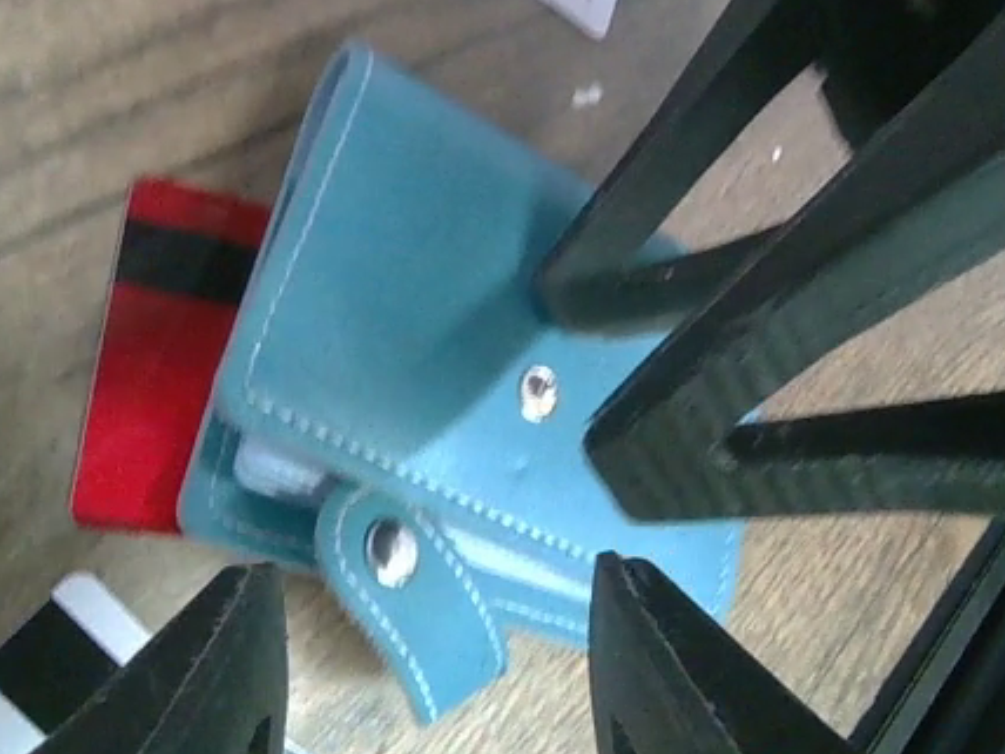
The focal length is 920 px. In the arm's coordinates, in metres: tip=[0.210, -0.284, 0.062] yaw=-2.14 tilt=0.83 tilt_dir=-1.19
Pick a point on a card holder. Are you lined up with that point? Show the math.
Card holder: at (390, 447)
Going straight down, the gripper lands at: (244, 570)
Offset right in the image ≈ 0.014 m
Offset up in the image ≈ 0.019 m
Image right, in the arm's axes = (cos(yaw), sin(yaw)) = (cos(-2.14), sin(-2.14)) = (-0.539, -0.842)
Image up, in the arm's axes = (-sin(yaw), cos(yaw)) = (0.842, -0.539)
Move = offset right · image right + offset up · image up = 0.014 · (-0.539, -0.842) + 0.019 · (0.842, -0.539) = (0.008, -0.022) m
New position = tip + move = (0.210, -0.284) + (0.008, -0.022) = (0.218, -0.306) m
Distance to move = √(0.008² + (-0.022)²) = 0.023 m
Lined up (within 0.02 m)? 0.023 ≥ 0.02, so no
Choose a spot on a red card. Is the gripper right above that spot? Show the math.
Red card: at (186, 247)
Going straight down, the gripper lands at: (244, 570)
Offset right in the image ≈ -0.012 m
Offset up in the image ≈ 0.050 m
Image right, in the arm's axes = (cos(yaw), sin(yaw)) = (cos(-2.14), sin(-2.14)) = (-0.539, -0.842)
Image up, in the arm's axes = (-sin(yaw), cos(yaw)) = (0.842, -0.539)
Move = offset right · image right + offset up · image up = -0.012 · (-0.539, -0.842) + 0.050 · (0.842, -0.539) = (0.049, -0.017) m
New position = tip + move = (0.210, -0.284) + (0.049, -0.017) = (0.259, -0.301) m
Distance to move = √(0.049² + (-0.017)²) = 0.052 m
Lined up (within 0.02 m)? 0.052 ≥ 0.02, so no
